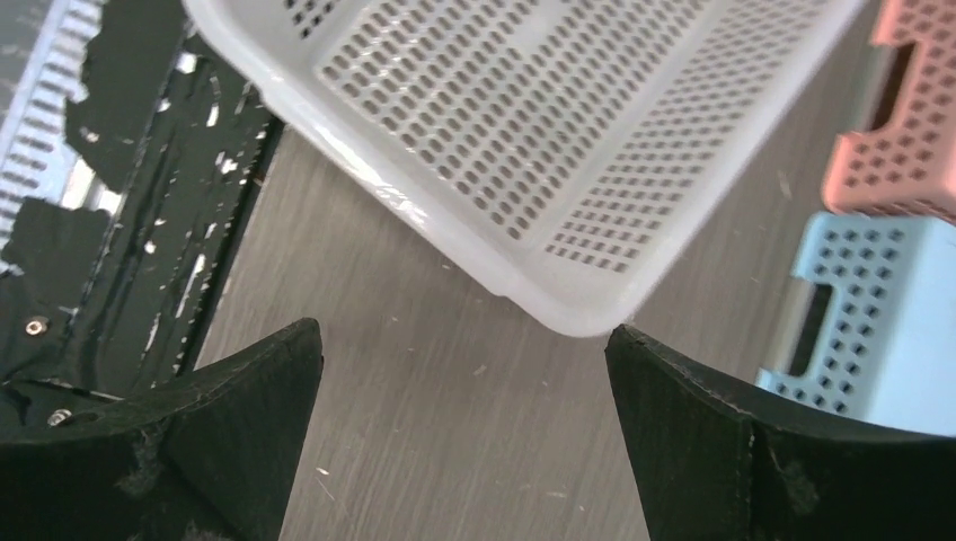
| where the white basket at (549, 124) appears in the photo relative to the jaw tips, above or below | Above |
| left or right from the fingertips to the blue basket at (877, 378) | Right |
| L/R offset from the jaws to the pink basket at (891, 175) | 328 mm to the right |
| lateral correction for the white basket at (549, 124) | Right |
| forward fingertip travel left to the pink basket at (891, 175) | 216 mm |
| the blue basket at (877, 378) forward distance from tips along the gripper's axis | 75 mm |
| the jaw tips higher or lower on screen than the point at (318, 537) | Higher |
